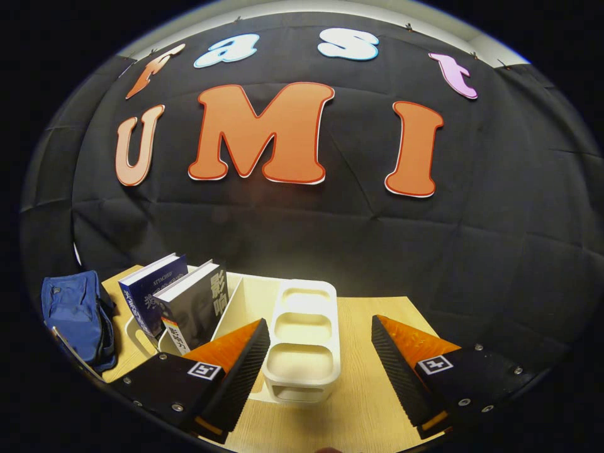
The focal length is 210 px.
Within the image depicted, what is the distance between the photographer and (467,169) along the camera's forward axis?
419 mm

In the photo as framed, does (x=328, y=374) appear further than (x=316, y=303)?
No

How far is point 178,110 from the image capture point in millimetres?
405

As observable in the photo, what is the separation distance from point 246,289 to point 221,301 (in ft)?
0.23

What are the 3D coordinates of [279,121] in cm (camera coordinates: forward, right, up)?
(40.6, -5.5, 27.5)

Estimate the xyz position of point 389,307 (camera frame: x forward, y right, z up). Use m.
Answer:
(0.525, 0.261, -0.277)

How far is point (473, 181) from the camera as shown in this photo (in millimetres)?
425

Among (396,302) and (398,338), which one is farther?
(396,302)

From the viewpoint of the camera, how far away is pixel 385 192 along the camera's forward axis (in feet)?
1.47

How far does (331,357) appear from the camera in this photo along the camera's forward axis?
0.20m

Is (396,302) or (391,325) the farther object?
(396,302)

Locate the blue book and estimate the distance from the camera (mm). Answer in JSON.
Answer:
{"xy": [148, 298], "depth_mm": 220}

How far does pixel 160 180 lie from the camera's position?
475mm

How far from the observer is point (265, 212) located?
0.49 m

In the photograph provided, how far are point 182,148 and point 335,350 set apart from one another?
59.8 cm

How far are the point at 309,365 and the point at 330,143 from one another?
47.0cm

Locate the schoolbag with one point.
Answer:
(77, 314)

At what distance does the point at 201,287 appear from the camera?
0.25 meters

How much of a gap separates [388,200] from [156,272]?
51.0 centimetres
